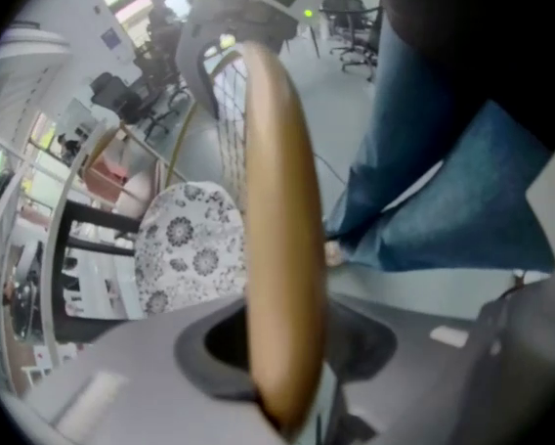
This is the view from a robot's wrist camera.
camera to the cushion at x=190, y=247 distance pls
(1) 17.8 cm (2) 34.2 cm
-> 2
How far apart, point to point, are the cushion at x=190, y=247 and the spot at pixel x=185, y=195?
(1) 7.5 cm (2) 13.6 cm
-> 2
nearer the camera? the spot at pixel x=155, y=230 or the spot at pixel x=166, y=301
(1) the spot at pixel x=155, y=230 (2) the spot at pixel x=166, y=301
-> 2
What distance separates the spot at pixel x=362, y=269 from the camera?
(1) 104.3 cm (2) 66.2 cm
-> 2
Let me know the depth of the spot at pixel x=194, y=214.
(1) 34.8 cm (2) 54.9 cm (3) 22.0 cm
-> 1
